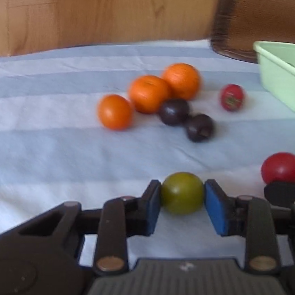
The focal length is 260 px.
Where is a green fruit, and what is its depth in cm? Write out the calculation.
Pixel: (181, 193)
Edge pixels: (182, 172), (182, 215)
Span in pixels = 215 - 172 = 43 px
Actual span ~ 2.6 cm
Distance = focal length * actual span / span in pixels = 260 * 2.6 / 43 = 15.7 cm
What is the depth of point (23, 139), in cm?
18.7
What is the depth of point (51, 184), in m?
0.16
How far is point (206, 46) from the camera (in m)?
0.47
